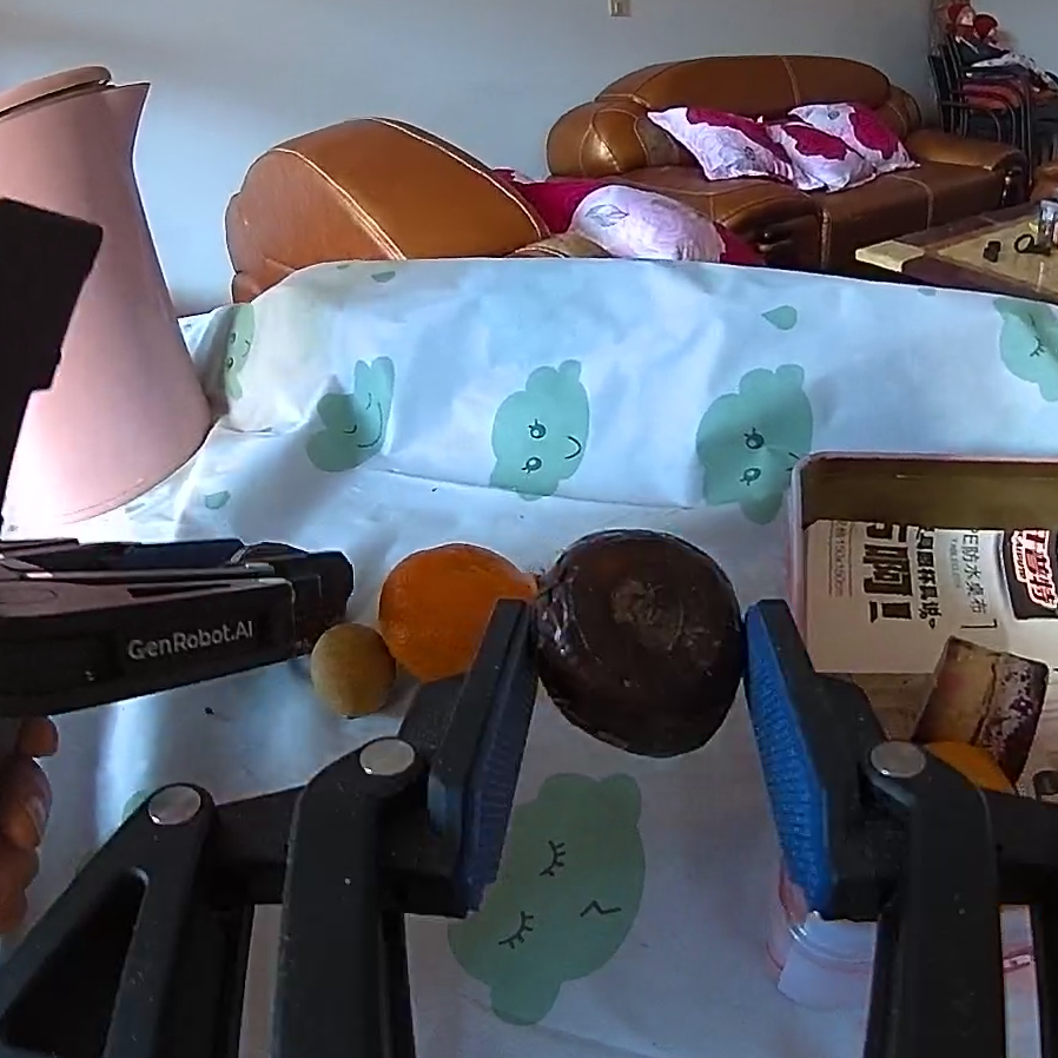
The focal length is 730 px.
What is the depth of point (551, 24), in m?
2.389
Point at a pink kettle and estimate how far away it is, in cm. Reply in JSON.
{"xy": [120, 349], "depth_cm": 29.1}
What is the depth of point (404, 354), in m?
0.324
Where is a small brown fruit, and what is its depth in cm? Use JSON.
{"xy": [354, 666], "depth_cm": 19.0}
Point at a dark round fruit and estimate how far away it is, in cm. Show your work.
Location: (640, 642)
Edges: (536, 643), (742, 643)
Size in pixels = 742 - 536 = 206 px
Physical size ≈ 3.3 cm
Distance = focal length · physical size / size in pixels = 730 · 3.3 / 206 = 11.7 cm
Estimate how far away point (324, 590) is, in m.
0.207
